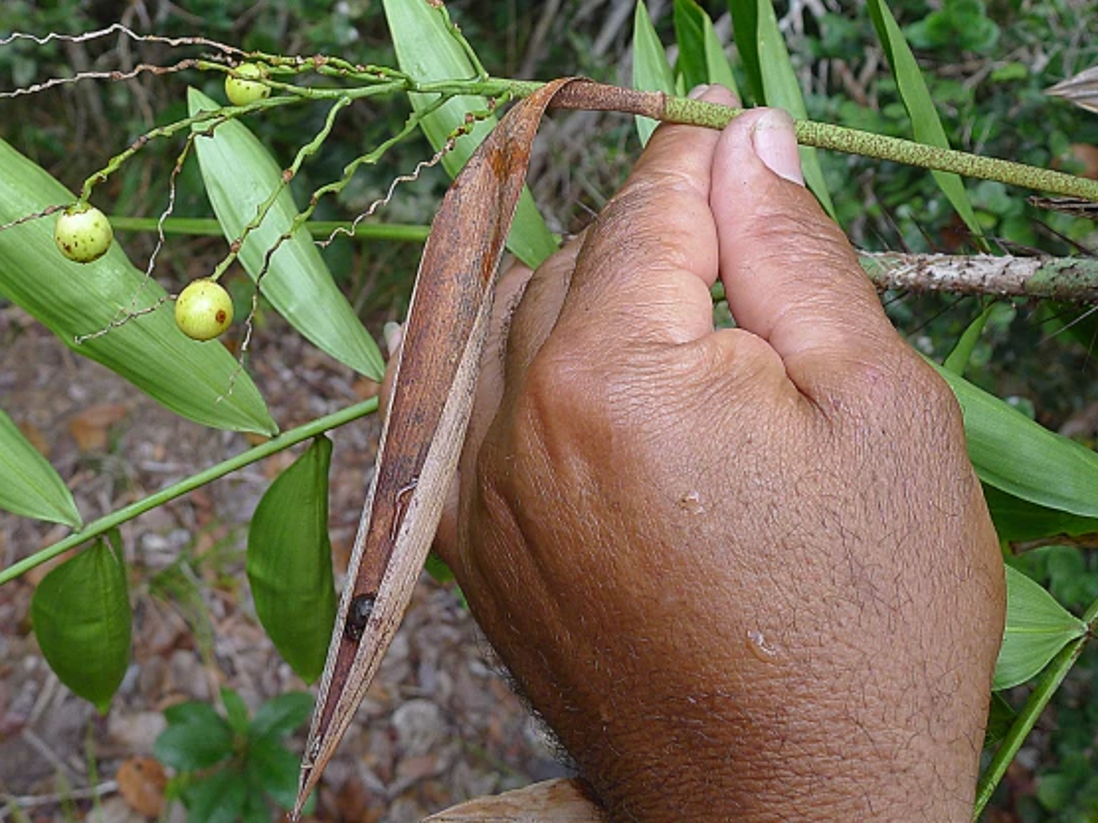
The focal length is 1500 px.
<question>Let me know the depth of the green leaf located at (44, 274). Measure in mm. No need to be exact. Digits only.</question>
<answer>420</answer>
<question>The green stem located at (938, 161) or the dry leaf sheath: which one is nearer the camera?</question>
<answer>dry leaf sheath</answer>
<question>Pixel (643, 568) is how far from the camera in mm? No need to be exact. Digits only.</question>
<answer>324</answer>
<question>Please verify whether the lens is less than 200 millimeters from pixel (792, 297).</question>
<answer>No</answer>
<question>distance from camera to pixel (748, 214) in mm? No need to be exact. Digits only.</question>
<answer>358</answer>
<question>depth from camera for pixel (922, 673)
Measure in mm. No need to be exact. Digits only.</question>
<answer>327</answer>
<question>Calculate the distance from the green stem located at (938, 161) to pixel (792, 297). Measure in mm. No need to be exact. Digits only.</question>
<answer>70</answer>
